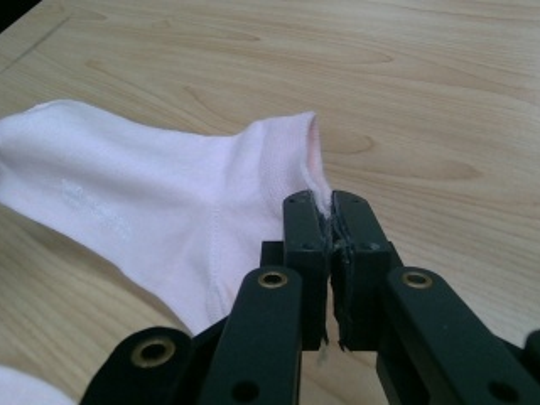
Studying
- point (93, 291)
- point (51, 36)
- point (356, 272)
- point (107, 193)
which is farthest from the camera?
point (51, 36)

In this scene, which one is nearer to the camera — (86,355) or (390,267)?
(390,267)

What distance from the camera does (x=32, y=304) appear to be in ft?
0.639

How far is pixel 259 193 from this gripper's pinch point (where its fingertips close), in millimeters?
22

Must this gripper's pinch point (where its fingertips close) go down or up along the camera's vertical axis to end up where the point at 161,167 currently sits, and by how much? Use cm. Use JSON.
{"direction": "up", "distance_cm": 1.9}

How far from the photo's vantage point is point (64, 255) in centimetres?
20.6

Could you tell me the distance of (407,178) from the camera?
0.169 metres

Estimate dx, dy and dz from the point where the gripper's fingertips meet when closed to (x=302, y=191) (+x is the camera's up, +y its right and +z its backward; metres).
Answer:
(0.010, -0.007, 0.008)

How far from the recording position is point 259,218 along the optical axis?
0.377 ft

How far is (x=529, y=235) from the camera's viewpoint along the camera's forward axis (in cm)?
13.9

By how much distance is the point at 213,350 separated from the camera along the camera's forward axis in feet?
0.204

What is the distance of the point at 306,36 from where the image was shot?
9.76 inches

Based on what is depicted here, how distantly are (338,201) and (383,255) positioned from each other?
0.025m

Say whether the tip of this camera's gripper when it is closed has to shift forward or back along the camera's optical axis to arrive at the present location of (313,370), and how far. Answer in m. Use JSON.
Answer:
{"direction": "forward", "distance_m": 0.026}

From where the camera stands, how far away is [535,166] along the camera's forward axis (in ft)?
0.502

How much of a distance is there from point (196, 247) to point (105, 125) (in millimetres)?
83

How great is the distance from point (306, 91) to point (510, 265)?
14.2cm

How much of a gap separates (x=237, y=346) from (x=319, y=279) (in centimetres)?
2.7

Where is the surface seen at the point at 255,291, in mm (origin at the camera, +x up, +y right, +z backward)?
(-16, -2, -67)

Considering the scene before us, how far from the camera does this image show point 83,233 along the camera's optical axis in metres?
0.163

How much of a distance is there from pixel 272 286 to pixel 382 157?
129 millimetres

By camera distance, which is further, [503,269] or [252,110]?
[252,110]

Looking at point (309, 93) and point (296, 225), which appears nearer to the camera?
point (296, 225)

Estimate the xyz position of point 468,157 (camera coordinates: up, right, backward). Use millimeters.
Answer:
(21, 92, -165)

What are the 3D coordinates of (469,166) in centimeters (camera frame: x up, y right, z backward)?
(1.7, 9.2, -16.2)

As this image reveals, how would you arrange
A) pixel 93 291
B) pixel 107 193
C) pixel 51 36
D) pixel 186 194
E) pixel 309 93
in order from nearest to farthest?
pixel 186 194
pixel 107 193
pixel 93 291
pixel 309 93
pixel 51 36

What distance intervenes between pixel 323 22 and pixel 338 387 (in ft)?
0.742
